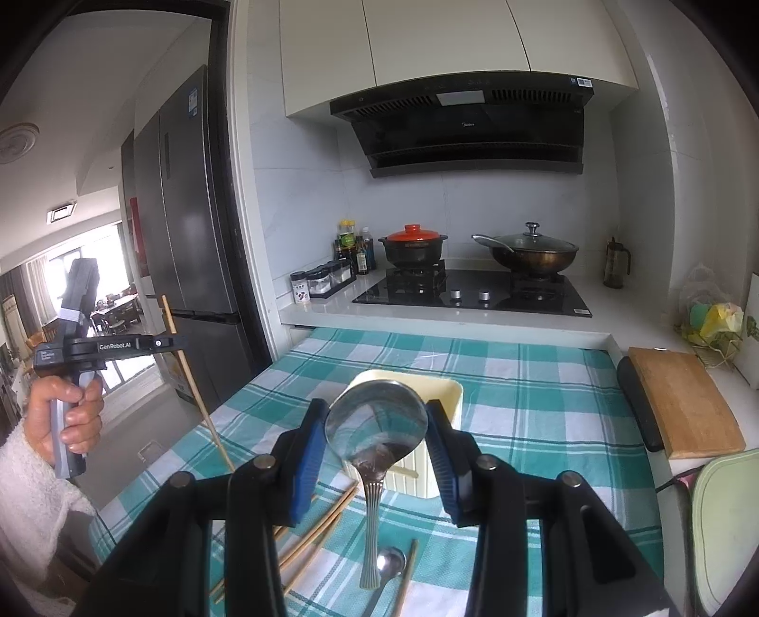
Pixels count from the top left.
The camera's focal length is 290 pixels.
Pulled directly away from the camera, would the black hob at x=433, y=285 lead the way ahead of the metal spoon at x=375, y=423?
yes
To blur out the part of the teal checked cloth at x=549, y=410 for privacy, which half of the image should I blur, left or right?
right
